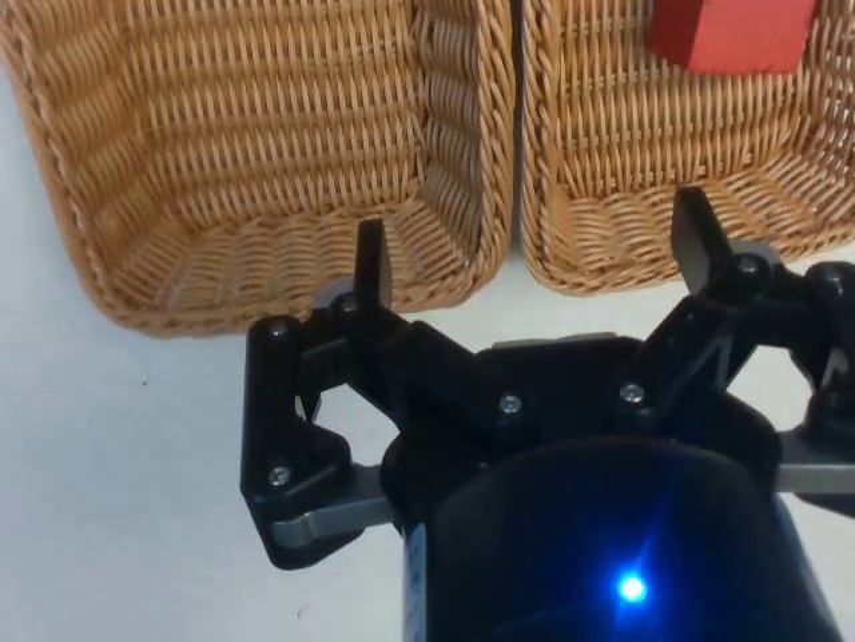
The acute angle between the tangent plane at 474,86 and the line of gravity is 17°.
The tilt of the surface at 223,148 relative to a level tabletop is 4°.
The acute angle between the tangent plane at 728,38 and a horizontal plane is 3°.
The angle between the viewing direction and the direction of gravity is 33°.
